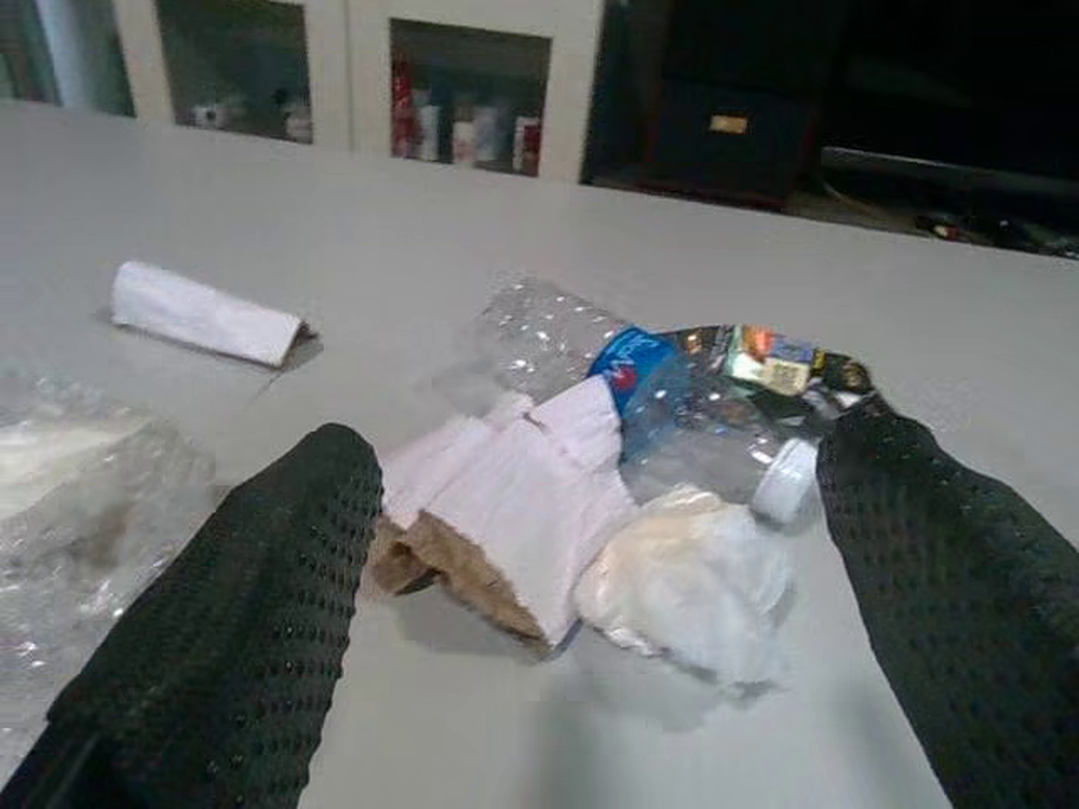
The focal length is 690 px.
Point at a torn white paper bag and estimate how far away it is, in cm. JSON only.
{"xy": [159, 302], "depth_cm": 32.5}
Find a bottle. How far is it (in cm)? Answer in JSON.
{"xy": [695, 430], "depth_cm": 26.8}
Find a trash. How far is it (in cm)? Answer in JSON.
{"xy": [687, 585], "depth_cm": 19.3}
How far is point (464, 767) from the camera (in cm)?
17.0
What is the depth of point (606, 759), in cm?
17.6
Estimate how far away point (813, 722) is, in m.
0.191
